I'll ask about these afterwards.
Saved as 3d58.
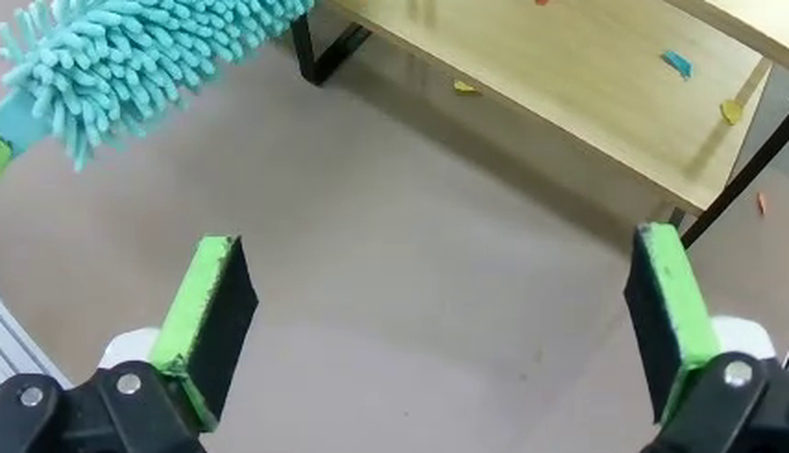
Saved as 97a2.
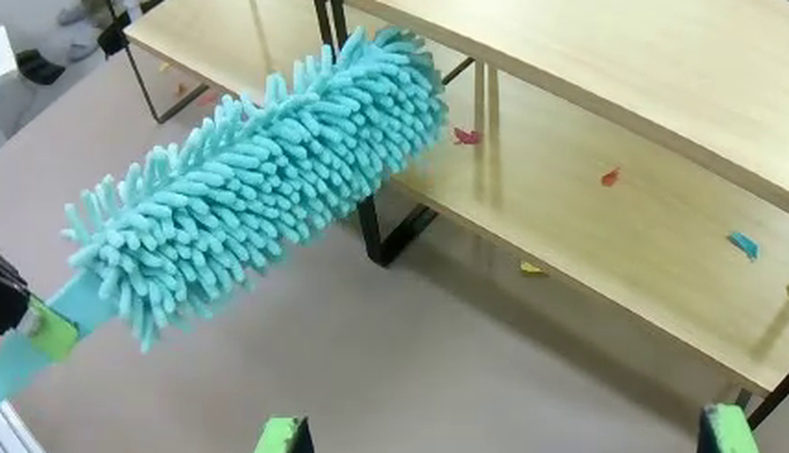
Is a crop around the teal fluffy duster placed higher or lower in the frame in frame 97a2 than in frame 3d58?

Lower.

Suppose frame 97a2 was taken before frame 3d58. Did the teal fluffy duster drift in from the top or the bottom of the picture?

The bottom.

